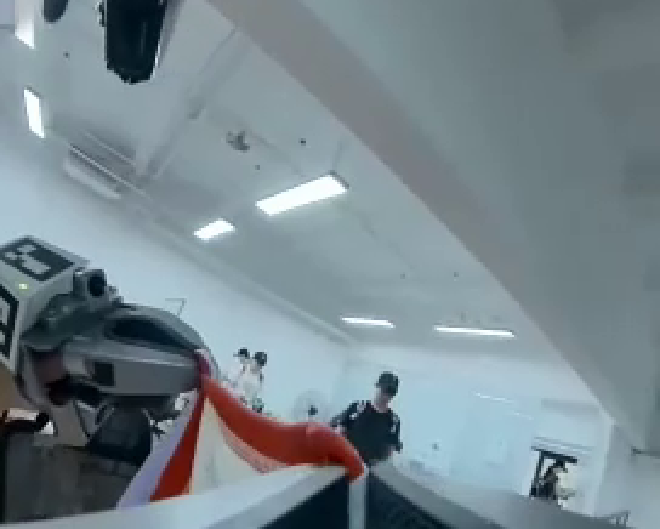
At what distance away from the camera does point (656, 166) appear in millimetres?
2062

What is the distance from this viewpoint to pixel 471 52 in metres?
1.156

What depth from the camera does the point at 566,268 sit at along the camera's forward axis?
5.413 ft

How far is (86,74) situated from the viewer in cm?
346.3

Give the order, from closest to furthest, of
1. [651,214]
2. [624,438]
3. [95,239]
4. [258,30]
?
[258,30]
[651,214]
[624,438]
[95,239]

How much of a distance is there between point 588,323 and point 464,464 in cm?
350.5

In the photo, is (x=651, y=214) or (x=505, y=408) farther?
(x=505, y=408)

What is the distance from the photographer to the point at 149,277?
534.5cm

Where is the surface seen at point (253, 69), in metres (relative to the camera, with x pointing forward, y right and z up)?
(2.826, -0.637, 1.590)

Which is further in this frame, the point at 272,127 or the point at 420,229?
the point at 420,229

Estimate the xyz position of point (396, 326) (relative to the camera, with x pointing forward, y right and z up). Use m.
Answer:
(6.082, 1.124, -1.045)

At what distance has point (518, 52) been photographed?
54.26 inches

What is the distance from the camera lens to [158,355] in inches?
8.97

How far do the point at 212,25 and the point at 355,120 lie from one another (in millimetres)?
2208

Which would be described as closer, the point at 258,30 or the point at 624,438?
the point at 258,30

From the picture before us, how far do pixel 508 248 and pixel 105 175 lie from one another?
5659 millimetres

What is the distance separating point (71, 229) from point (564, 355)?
6.057 meters

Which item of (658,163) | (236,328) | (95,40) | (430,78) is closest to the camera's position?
(430,78)

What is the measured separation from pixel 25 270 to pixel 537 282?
5.630ft

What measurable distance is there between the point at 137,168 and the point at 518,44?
529.5cm

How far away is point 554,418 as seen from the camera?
4.095 metres

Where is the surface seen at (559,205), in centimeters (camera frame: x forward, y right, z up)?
(158.2, 110.3, 30.3)

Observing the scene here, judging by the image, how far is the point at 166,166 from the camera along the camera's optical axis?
4.814m
